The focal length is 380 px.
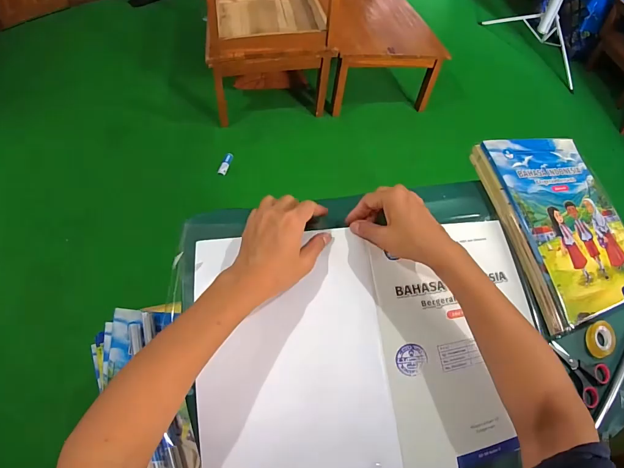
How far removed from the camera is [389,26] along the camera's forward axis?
142.5cm

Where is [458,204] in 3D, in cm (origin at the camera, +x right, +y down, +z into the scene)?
(20.1, -3.9, 48.8)

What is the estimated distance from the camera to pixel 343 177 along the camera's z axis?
57.03 inches

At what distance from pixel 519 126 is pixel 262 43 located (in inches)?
51.40

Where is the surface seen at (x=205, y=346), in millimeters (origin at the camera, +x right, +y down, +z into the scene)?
(-91, 96, 302)

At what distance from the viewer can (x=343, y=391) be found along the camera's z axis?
13.93 inches

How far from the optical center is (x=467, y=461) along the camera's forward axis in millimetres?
314

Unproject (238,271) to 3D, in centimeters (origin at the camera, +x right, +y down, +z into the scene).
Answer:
(-6.8, 3.5, 34.4)

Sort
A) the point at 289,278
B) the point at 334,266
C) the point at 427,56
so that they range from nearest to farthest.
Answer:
the point at 289,278
the point at 334,266
the point at 427,56

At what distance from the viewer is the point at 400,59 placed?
1292 millimetres

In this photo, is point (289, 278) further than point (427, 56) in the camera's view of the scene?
No

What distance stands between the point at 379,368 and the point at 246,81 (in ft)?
4.692

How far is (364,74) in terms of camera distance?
1732mm

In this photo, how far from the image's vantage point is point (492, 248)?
448mm

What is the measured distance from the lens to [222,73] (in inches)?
49.27

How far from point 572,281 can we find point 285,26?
133.6cm

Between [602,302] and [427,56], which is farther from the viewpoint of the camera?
[427,56]

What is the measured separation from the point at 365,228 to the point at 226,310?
7.21 inches

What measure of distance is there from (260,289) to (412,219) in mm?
167

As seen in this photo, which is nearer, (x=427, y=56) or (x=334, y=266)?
(x=334, y=266)

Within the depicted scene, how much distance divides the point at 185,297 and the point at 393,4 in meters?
1.698

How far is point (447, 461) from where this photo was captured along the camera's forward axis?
31.4 centimetres

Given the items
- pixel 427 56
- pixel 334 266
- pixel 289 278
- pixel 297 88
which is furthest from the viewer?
pixel 297 88
